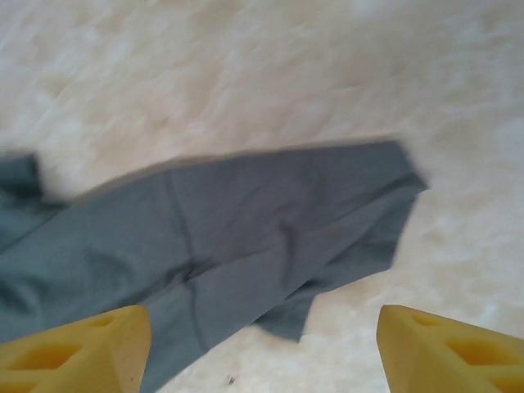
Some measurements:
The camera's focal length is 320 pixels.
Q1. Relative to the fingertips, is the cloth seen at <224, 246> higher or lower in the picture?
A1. higher

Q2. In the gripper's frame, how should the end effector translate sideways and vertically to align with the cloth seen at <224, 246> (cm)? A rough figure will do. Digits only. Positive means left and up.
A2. 3, -7

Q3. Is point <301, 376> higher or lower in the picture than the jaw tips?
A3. lower

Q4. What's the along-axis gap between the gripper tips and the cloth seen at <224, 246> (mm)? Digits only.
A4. 145

